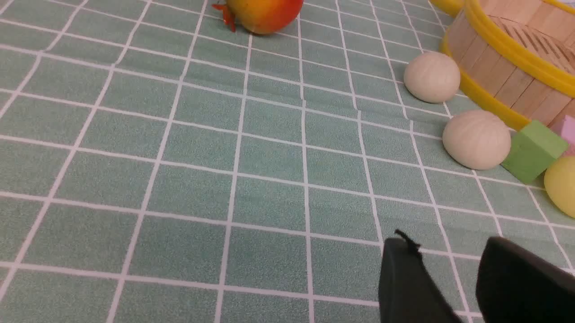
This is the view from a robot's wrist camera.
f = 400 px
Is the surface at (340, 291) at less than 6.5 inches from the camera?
Nope.
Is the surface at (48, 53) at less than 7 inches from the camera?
Nope.
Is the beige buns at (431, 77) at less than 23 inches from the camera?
Yep.
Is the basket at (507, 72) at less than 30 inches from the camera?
Yep.
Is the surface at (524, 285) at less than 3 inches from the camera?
Nope.
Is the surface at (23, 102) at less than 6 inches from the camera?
Nope.
